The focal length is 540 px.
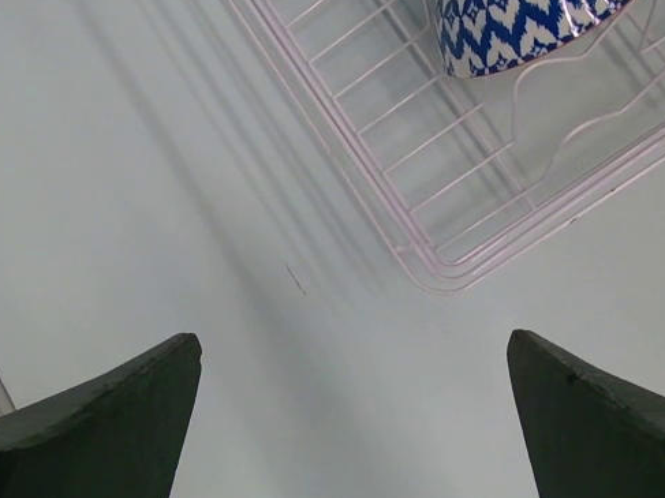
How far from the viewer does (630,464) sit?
79mm

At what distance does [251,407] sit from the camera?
37.3cm

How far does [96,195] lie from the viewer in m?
0.413

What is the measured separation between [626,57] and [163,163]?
1.045 ft

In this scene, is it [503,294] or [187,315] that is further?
[187,315]

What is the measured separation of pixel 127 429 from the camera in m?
0.103

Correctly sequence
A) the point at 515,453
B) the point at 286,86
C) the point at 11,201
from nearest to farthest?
the point at 515,453, the point at 286,86, the point at 11,201

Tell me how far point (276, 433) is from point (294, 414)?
0.75 inches

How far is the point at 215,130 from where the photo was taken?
39.1cm

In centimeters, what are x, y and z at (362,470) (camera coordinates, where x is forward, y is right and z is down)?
(35.2, 2.0, 15.0)

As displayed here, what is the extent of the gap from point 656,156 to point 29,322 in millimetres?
461

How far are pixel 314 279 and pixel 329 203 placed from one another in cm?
5.2

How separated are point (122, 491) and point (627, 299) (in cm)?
31.3

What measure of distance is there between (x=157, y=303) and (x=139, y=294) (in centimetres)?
1.6

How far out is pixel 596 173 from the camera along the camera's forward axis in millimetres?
326

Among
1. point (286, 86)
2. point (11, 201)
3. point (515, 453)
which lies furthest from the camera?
point (11, 201)

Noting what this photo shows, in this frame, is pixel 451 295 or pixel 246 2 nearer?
pixel 451 295

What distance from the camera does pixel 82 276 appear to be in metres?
0.412

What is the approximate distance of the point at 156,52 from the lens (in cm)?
40.6

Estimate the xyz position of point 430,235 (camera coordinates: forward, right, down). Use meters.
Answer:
(0.350, 0.065, -0.009)

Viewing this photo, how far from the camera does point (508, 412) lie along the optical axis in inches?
13.07

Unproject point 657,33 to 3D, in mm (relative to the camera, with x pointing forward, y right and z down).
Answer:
(322, 199, -132)

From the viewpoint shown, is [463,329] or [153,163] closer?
[463,329]
